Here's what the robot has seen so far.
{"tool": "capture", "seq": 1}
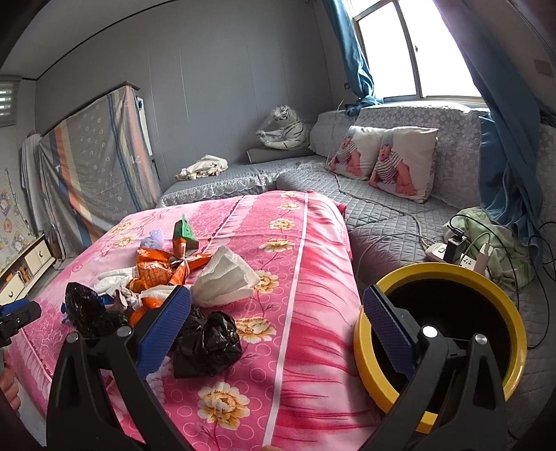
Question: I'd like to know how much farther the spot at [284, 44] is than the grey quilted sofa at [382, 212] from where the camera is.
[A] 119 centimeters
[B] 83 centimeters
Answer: A

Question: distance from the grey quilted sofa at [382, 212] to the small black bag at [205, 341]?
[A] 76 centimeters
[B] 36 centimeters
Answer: A

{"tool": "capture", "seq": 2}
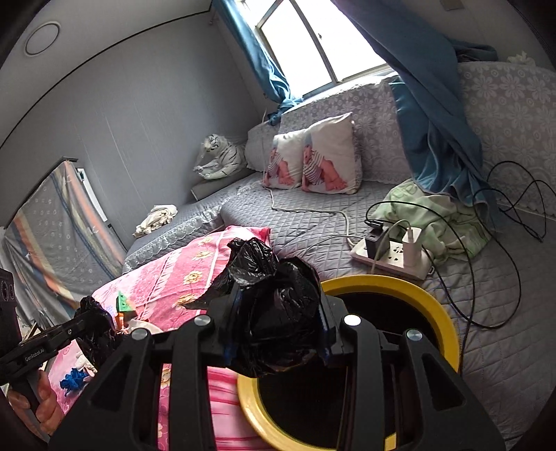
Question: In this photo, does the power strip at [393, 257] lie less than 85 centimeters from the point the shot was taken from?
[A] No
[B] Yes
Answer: B

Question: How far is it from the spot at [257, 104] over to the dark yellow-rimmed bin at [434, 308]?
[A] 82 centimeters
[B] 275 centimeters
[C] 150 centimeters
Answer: B

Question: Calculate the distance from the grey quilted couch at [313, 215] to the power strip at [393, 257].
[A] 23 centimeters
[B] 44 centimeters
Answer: B

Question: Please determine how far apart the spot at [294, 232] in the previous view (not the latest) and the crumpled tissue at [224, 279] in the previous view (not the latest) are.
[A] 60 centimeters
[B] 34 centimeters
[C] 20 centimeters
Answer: C

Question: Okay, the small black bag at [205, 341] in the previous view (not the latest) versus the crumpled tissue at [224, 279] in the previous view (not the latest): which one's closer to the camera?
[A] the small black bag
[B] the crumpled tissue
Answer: A

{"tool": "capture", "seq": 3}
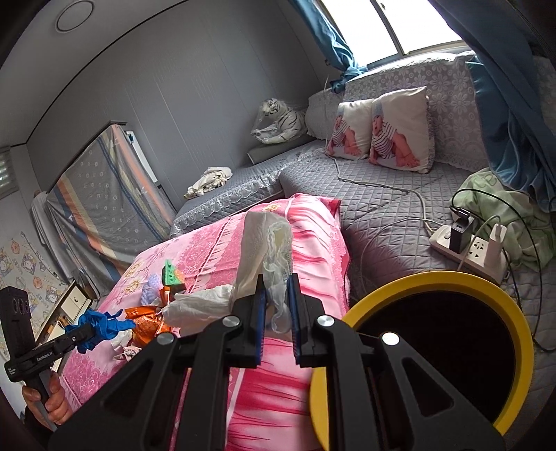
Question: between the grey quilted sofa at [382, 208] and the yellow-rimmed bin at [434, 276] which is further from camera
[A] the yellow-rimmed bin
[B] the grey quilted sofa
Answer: B

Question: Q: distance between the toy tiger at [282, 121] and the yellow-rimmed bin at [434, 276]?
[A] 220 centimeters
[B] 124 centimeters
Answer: A

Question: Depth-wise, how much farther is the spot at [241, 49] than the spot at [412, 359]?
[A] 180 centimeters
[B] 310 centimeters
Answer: A

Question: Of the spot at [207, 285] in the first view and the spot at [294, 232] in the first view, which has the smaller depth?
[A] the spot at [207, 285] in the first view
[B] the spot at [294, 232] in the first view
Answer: A

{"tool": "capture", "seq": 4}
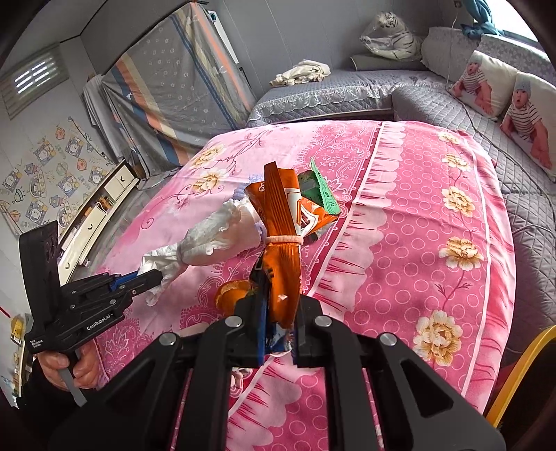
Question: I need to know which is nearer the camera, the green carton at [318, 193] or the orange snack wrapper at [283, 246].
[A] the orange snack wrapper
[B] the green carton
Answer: A

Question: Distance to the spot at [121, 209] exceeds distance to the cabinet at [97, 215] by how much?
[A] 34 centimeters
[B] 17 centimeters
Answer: A

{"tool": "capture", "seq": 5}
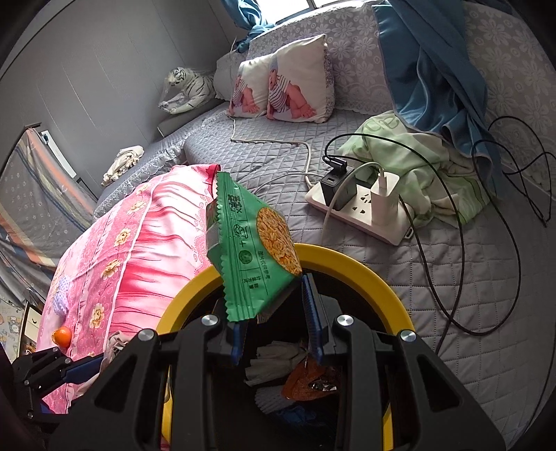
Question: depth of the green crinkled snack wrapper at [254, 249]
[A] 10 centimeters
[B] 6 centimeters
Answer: A

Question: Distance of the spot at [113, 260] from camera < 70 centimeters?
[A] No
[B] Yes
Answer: B

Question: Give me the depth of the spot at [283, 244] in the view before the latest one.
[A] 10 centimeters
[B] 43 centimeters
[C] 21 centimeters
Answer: A

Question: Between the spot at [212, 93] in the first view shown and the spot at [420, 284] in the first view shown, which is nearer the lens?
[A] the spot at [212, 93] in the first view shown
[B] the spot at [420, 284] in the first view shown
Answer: B

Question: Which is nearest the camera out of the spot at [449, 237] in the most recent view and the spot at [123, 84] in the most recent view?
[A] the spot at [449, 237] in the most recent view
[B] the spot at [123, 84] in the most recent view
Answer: A

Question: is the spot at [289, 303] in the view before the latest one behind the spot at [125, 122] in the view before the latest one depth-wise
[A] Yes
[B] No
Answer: B

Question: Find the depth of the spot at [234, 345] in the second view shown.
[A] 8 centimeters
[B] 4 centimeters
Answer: A

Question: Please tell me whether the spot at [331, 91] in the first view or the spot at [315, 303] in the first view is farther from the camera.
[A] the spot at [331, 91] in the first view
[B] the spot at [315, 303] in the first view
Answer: A

